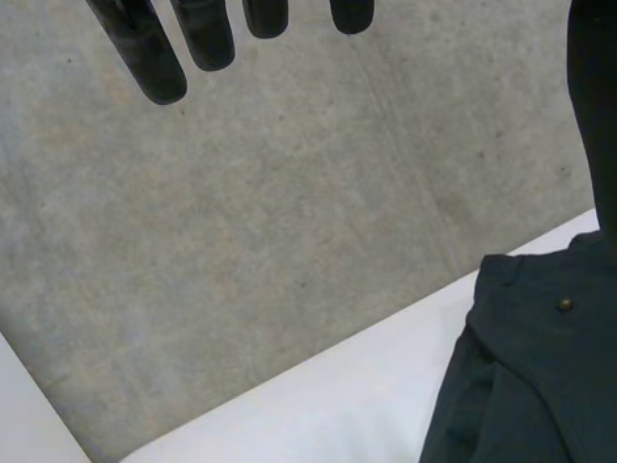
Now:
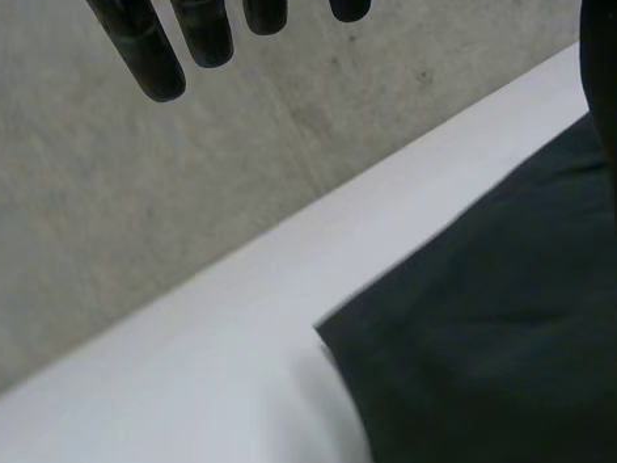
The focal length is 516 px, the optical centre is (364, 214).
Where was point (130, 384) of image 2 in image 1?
[295, 456]
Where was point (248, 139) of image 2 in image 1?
[395, 224]
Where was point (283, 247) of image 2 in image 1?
[424, 332]
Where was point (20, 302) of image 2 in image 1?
[191, 354]
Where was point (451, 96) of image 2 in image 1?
[588, 190]
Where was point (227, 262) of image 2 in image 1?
[367, 336]
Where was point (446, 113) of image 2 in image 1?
[581, 206]
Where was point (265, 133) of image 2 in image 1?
[411, 219]
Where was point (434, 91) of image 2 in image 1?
[572, 184]
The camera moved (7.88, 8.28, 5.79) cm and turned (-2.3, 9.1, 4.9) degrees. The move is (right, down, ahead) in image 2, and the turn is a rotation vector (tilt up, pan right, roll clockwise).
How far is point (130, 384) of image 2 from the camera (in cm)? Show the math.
Match in image 1: (295, 456)
Lens distortion: small
Without the rotation = (295, 456) rotated by (2.3, -9.1, -4.9) degrees = (232, 447)
Shift in x = 232 − 130 = 102 px
Pixels from centre = 232 − 364 = -132 px
Depth = (focal length × move right − pixels from centre × move ahead) / shift = (516 × 7.88 − (-132) × 5.79) / 102 = (4066.08 − (-764.28)) / 102 = 4830.36 / 102 = 47.4 cm
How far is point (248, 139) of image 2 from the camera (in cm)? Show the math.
Match in image 1: (395, 224)
Lens distortion: small
Without the rotation = (395, 224) rotated by (2.3, -9.1, -4.9) degrees = (313, 204)
Shift in x = 313 − 248 = 65 px
Pixels from centre = 313 − 364 = -51 px
Depth = (focal length × move right − pixels from centre × move ahead) / shift = (516 × 7.88 − (-51) × 5.79) / 65 = (4066.08 − (-295.29)) / 65 = 4361.37 / 65 = 67.1 cm
